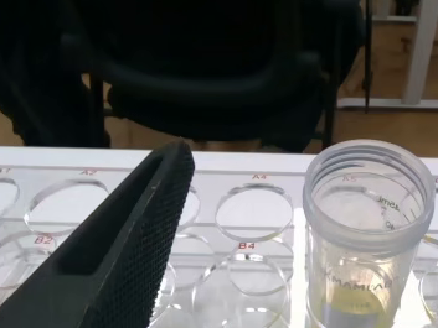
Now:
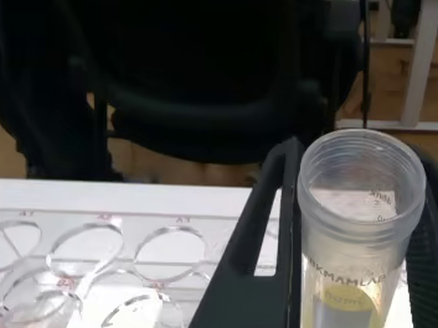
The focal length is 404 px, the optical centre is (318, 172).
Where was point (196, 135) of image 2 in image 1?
[194, 112]
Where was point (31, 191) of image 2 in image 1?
[14, 155]
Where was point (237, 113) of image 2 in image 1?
[236, 87]
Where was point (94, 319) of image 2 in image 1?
hidden
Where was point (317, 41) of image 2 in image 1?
[317, 12]
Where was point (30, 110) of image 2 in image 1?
[25, 90]
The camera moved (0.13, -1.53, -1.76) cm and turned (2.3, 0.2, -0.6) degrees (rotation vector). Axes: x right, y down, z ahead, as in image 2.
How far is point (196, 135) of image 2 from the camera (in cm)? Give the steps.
In image 1: (194, 112)
Lens distortion: small
Without the rotation = (194, 112) rotated by (-2.3, -0.2, 0.6) degrees = (194, 127)
Shift in y = 127 − 135 = -8 px, too small to triangulate
Estimated depth ≈ 85.5 cm
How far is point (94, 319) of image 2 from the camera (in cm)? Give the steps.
In image 1: hidden, so can't triangulate
Estimated depth ≈ 21.5 cm
